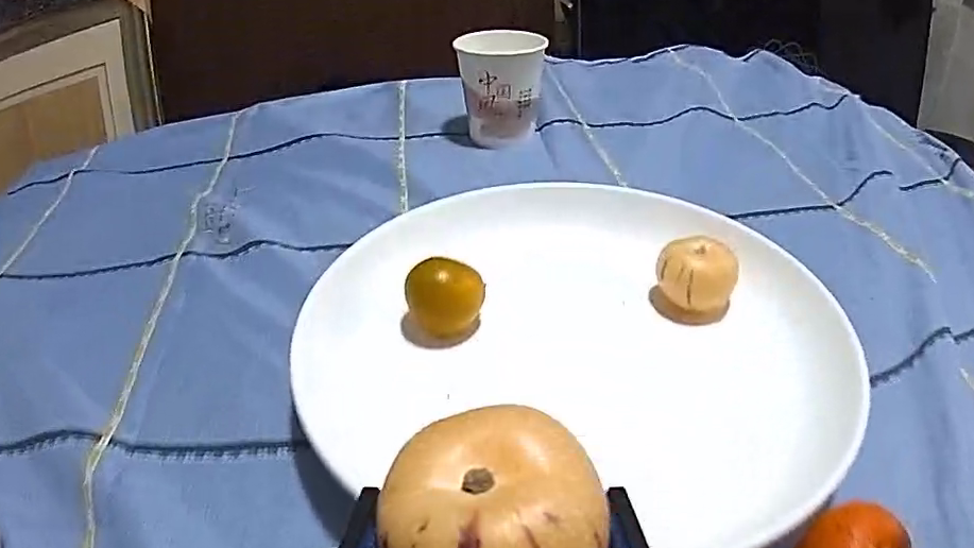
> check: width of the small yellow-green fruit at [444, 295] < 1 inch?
No.
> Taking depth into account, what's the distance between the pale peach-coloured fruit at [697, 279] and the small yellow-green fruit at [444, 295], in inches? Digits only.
4.9
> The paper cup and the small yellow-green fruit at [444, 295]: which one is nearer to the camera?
small yellow-green fruit
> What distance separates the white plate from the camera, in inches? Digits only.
11.1
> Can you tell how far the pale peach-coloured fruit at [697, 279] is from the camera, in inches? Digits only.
12.3
